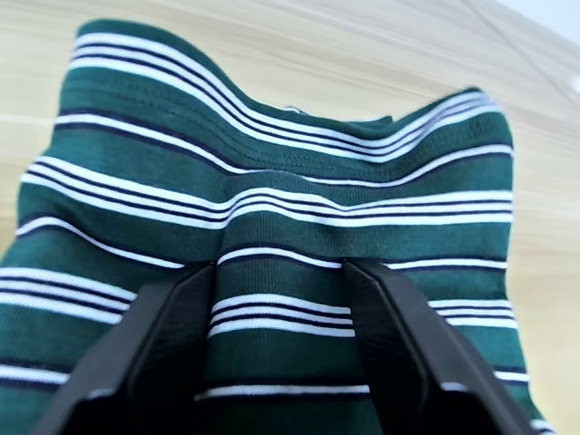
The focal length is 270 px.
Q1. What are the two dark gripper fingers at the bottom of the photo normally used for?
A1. Grasping and holding objects

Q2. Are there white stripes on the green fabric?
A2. Yes, there are.

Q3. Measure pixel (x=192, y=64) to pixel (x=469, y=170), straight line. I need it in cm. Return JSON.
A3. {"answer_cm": 10.8}

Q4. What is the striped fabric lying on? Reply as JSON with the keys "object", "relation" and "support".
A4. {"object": "striped fabric", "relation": "on", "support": "light wood-look surface"}

